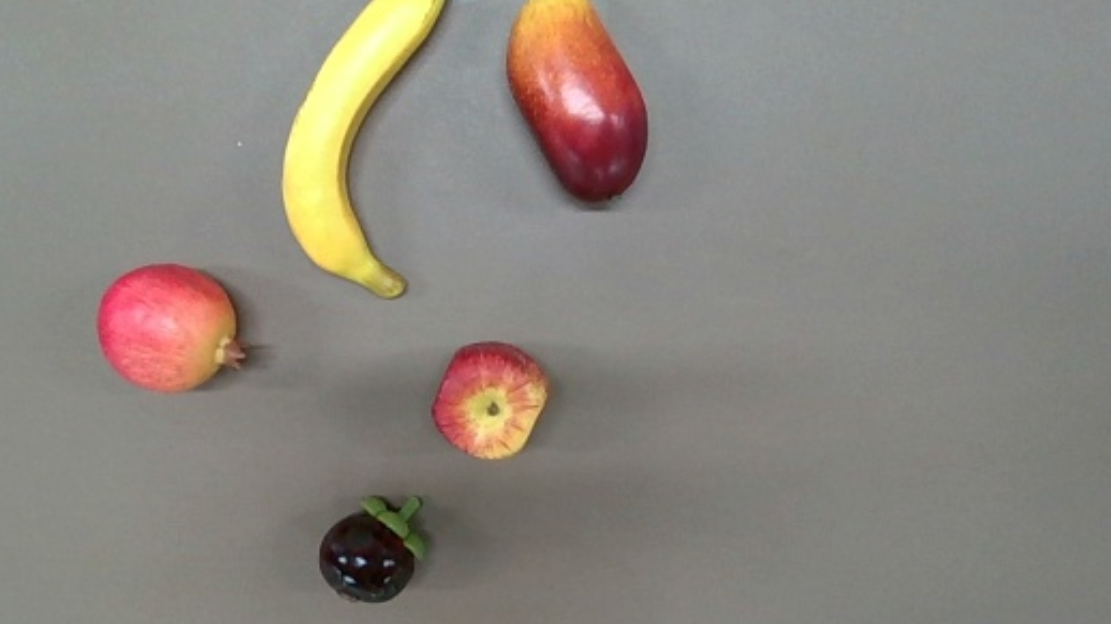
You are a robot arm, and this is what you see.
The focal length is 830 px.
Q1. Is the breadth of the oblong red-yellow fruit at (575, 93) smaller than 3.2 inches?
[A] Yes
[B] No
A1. A

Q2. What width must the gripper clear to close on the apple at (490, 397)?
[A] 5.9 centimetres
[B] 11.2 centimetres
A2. A

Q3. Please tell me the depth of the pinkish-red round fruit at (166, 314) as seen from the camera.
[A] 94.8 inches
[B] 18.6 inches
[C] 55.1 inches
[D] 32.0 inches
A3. B

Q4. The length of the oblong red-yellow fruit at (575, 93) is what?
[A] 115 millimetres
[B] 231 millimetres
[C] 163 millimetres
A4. A

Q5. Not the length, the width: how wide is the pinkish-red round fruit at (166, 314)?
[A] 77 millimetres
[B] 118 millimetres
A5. A

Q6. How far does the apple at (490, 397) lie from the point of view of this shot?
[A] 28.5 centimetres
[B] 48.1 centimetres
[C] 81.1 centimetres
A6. B

